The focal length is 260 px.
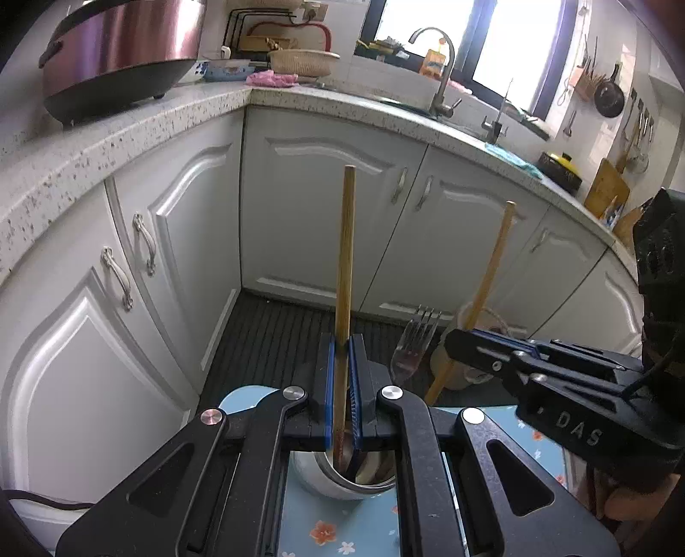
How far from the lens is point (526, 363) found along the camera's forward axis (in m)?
0.09

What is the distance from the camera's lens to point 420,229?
73.2 cm

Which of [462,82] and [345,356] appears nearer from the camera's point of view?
[345,356]

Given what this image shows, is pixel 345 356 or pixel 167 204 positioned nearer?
pixel 345 356

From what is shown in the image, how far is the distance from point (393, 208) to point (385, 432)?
683 millimetres

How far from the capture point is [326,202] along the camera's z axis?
69.6 cm

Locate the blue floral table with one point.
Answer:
[334, 536]

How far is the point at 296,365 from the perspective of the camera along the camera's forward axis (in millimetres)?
865

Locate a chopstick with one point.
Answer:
[345, 274]

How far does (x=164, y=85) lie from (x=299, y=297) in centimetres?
80.9

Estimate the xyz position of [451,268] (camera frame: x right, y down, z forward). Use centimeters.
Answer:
(37.6, -3.9, 82.5)

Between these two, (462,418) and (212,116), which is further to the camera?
(212,116)

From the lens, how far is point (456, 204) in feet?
2.17

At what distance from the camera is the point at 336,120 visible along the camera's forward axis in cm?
53.4

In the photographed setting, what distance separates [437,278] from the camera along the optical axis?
0.86 metres

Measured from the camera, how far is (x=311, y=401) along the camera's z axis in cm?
7.9

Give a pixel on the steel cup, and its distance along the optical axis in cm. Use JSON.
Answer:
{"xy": [343, 482], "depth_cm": 14.7}

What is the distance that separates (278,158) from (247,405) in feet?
1.86

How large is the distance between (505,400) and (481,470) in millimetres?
1172

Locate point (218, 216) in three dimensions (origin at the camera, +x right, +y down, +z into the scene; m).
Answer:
(-0.293, -0.158, 0.588)
